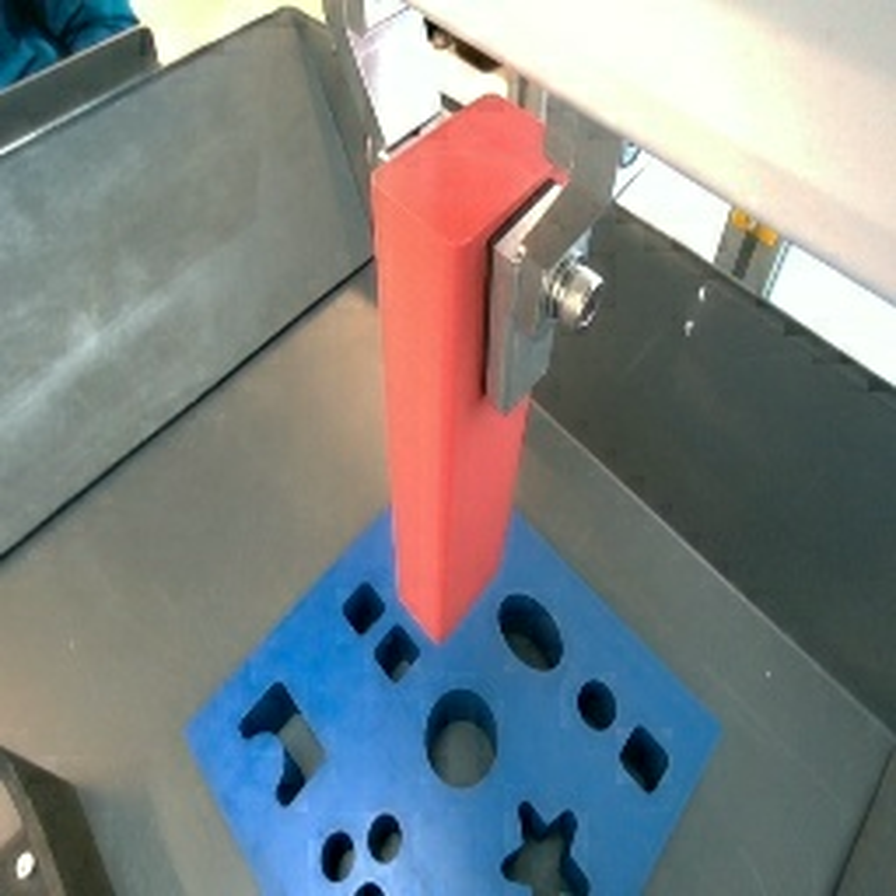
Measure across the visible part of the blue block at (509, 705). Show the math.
Physical span ≈ 29.5 cm
Edge pixels: (208, 705), (698, 705)
Apparent span = 698 - 208 = 490 px
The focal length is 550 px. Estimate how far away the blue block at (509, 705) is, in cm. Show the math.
Distance from the camera = focal length · physical span / apparent span = 550 · 29.5 / 490 = 33.1 cm
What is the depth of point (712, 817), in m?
0.338
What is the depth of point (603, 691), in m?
0.332
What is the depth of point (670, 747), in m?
0.311
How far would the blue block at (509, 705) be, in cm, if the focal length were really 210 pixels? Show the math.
Distance from the camera = focal length · physical span / apparent span = 210 · 29.5 / 490 = 12.6 cm
